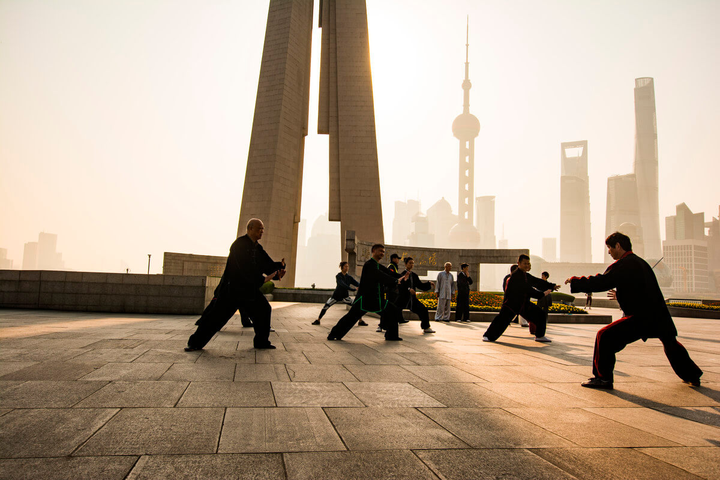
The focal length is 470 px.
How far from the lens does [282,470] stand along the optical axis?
7.85 feet

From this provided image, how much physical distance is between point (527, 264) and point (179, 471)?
24.1 ft

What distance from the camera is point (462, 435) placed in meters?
3.04

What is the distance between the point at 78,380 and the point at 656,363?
7.02 metres

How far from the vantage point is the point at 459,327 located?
1177cm

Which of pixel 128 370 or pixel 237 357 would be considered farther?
pixel 237 357

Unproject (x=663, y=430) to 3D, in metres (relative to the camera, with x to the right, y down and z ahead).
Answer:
(2.14, 1.34, 3.34)

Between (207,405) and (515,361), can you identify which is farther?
(515,361)

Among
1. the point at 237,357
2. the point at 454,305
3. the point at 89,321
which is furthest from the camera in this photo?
the point at 454,305

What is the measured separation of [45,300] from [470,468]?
1312cm

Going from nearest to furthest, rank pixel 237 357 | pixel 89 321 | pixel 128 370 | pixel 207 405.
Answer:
pixel 207 405 < pixel 128 370 < pixel 237 357 < pixel 89 321

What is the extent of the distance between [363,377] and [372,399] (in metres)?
0.95

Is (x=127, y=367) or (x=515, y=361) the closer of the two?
(x=127, y=367)

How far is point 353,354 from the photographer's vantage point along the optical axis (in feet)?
21.2

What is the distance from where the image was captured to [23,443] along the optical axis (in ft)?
8.64

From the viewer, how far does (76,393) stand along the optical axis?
3760 millimetres

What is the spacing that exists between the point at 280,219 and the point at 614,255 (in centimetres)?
2550

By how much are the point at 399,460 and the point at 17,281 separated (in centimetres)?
1328

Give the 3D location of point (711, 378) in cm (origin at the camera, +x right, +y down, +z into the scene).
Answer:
(414, 164, 560)

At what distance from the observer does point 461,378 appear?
5004mm

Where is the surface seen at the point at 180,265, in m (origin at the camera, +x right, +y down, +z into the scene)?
(-10.94, 1.55, 28.91)

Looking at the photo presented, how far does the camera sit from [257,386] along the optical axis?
4.31 m

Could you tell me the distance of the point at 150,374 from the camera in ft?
15.2
